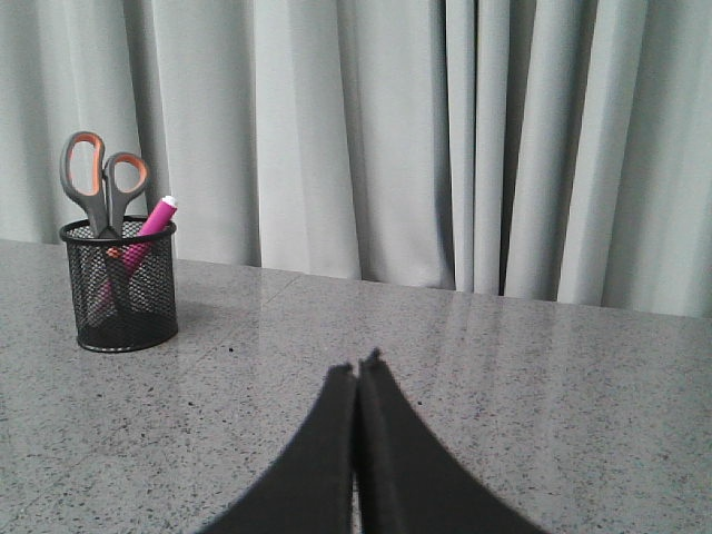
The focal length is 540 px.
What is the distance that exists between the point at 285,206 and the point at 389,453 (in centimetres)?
59.9

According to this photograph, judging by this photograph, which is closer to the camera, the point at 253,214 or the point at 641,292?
the point at 641,292

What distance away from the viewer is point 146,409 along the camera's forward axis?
370 mm

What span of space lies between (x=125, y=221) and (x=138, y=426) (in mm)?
222

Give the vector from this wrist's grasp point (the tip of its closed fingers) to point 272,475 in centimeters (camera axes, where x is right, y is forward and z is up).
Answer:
(-1.3, -4.4, 0.2)

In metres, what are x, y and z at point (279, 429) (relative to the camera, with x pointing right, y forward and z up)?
(-0.052, 0.353, -0.113)

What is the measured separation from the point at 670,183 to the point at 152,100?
61.1 cm

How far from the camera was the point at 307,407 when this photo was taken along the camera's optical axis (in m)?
0.380

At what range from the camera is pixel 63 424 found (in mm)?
350

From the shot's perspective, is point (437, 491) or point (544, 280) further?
point (544, 280)

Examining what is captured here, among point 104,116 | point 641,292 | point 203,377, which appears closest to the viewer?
point 203,377

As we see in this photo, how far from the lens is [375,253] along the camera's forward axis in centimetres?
69.1

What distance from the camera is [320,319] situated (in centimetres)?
53.6

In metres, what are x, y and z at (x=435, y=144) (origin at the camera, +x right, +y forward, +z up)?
(0.087, 0.630, 0.129)

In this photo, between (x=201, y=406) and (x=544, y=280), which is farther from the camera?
(x=544, y=280)

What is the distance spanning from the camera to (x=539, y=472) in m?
0.322

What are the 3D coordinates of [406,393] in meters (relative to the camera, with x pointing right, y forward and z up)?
(0.034, 0.406, -0.102)

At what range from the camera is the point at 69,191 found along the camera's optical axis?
1.543 feet

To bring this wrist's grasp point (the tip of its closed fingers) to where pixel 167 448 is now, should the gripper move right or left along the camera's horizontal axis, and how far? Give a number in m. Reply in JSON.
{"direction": "left", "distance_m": 0.117}

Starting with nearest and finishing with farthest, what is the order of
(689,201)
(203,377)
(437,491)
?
(437,491) < (203,377) < (689,201)

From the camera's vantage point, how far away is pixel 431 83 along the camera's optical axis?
610 millimetres

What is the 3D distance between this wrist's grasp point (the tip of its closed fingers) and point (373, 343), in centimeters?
37.6

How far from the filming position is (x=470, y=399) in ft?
1.311

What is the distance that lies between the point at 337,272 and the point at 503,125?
25.6 centimetres

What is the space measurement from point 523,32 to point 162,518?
1.802ft

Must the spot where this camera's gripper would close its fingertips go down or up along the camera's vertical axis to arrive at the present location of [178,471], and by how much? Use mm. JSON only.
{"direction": "down", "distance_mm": 91}

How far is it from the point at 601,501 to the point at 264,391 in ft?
0.747
